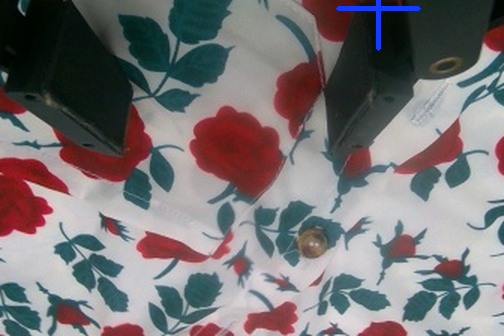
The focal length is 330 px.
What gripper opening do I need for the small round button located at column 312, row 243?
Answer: 13mm
